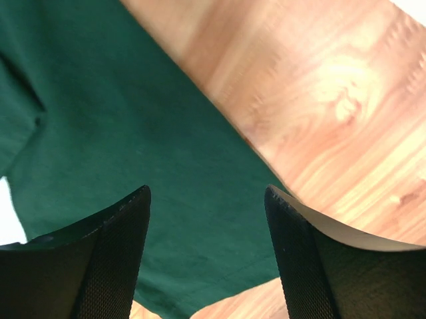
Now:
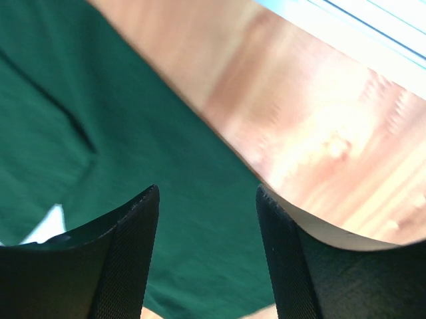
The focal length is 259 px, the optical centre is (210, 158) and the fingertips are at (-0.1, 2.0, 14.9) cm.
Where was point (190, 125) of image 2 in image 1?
[168, 77]
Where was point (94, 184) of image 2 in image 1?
[45, 150]
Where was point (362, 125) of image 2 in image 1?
[376, 82]
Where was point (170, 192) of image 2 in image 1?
[143, 162]
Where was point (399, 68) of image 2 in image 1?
out of view
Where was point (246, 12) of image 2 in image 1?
out of view
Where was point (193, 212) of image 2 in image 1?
[171, 186]
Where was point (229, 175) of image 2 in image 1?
[214, 141]
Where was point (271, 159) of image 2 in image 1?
[265, 121]
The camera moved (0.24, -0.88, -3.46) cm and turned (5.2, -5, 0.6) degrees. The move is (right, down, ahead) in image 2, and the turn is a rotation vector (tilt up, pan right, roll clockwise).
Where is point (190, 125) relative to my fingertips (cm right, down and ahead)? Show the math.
In image 1: (168, 77)
Lens distortion: small
Corrected for the turn = (168, 77) rotated by (-5.2, 5, -0.6) degrees = (191, 103)
Disparity in y = 103 - 125 = -22 px
Pixels from centre = 103 - 158 = -55 px
Depth = (focal length · move down - pixels from centre · move ahead) / disparity = (259 · (-0.88) - (-55) · (-3.46)) / (-22) = (-227.92 - 190.3) / (-22) = -418.22 / (-22) = 19.0 cm
Right of the camera = (x - centre x) · depth / focal length = (190 - 210) · 19.0 / 259 = -1.5 cm
Down from the camera = (y - centre y) · depth / focal length = (125 - 158) · 19.0 / 259 = -2.4 cm
From the fingertips = (right, down, depth) - fingertips = (-1.5, -2.4, 19.0) - (-0.1, 2.0, 14.9) = (-1.4, -4.4, 4.1) cm
If I closed now, would that point be between the fingertips? no
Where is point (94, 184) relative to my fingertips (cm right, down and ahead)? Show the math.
In image 1: (45, 150)
Lens distortion: small, but the point shifts too little to triangulate reliably
Estimated depth ≈ 22.5 cm
Right of the camera = (x - centre x) · depth / focal length = (94 - 210) · 22.5 / 259 = -10.1 cm
Down from the camera = (y - centre y) · depth / focal length = (184 - 158) · 22.5 / 259 = 2.3 cm
From the fingertips = (right, down, depth) - fingertips = (-10.1, 2.3, 22.5) - (-0.1, 2.0, 14.9) = (-10.0, 0.3, 7.6) cm
If I closed now, would that point be between the fingertips? no
